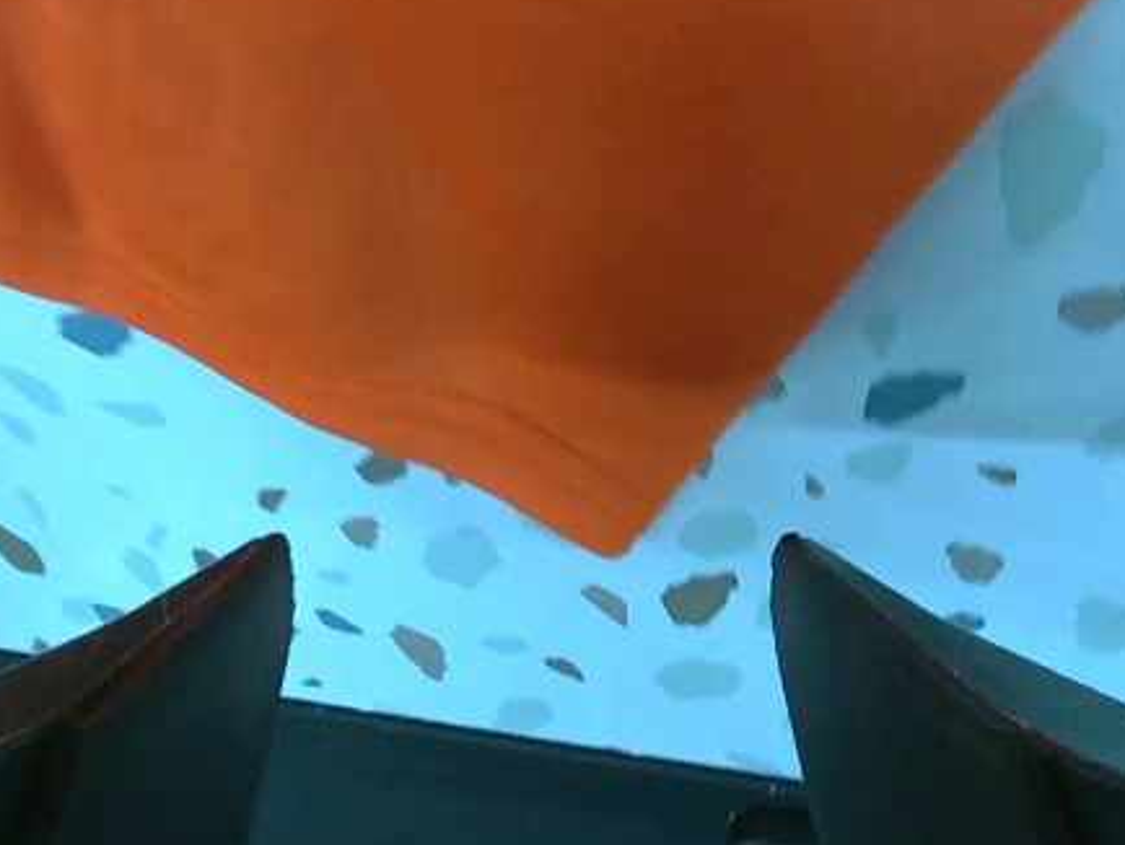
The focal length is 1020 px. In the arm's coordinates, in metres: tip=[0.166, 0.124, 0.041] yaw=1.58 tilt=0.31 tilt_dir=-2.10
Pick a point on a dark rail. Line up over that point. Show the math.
Dark rail: pixel (470, 835)
Where the gripper would land: (582, 416)
Offset right in the picture ≈ -0.030 m
Offset up in the picture ≈ -0.174 m
Picture right, in the arm's axes = (cos(yaw), sin(yaw)) = (cos(1.58), sin(1.58)) = (-0.009, 1.000)
Picture up, in the arm's axes = (-sin(yaw), cos(yaw)) = (-1.000, -0.009)
Move = offset right × picture right + offset up × picture up = -0.030 × (-0.009, 1.000) + (-0.174) × (-1.000, -0.009) = (0.174, -0.028) m
Target = tip + move = (0.166, 0.124) + (0.174, -0.028) = (0.340, 0.096) m
Distance to move = √(0.174² + (-0.028)²) = 0.176 m
Already lined up (within 0.02 m)? 0.176 ≥ 0.02, so no
